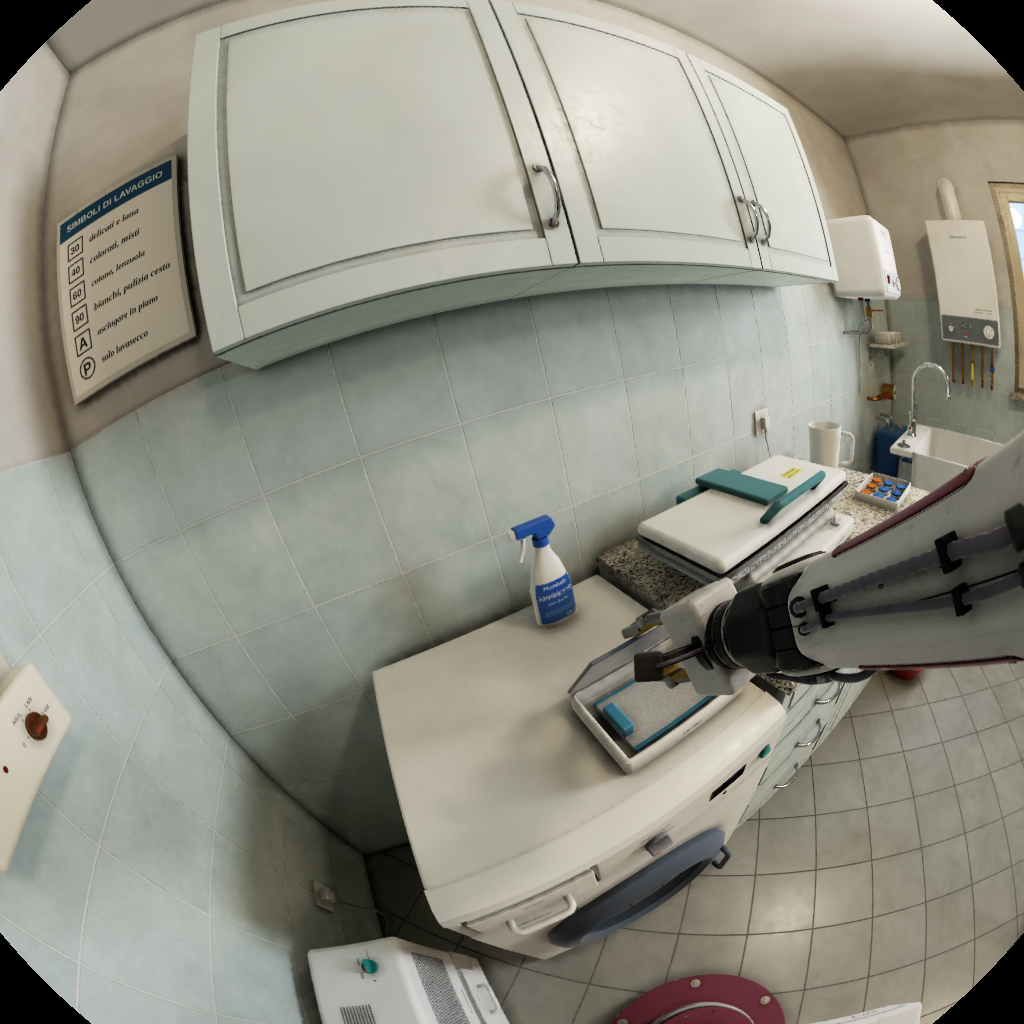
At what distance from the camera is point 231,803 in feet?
1.895

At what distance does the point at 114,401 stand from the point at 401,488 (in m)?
0.648

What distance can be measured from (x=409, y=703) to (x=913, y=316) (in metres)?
3.222

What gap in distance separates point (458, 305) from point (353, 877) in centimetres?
165.2

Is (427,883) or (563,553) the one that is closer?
(427,883)

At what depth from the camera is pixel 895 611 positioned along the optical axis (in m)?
0.099

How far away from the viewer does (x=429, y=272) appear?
0.440 metres

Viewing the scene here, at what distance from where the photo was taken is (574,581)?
3.270ft

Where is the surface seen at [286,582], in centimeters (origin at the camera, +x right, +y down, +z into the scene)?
(-46.0, 14.4, 71.8)

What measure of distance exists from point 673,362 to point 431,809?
1103mm

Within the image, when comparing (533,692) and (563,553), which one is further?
(563,553)

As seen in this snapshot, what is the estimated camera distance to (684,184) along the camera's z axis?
1.750 feet

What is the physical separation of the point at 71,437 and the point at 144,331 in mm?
285

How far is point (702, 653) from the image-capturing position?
30.5cm

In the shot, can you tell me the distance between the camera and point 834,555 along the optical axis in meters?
0.165

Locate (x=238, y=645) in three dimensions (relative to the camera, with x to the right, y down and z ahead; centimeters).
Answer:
(-60.2, 29.4, 70.2)

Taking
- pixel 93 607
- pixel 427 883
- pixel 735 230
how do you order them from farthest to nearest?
pixel 735 230 → pixel 93 607 → pixel 427 883

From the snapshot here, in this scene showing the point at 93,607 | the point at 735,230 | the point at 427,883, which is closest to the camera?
the point at 427,883

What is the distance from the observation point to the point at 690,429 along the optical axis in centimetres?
102.1

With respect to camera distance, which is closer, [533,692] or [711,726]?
[711,726]

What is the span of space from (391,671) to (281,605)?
0.277m

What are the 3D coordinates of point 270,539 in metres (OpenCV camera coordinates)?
(-0.474, 0.054, 0.685)

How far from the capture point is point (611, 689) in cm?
62.7
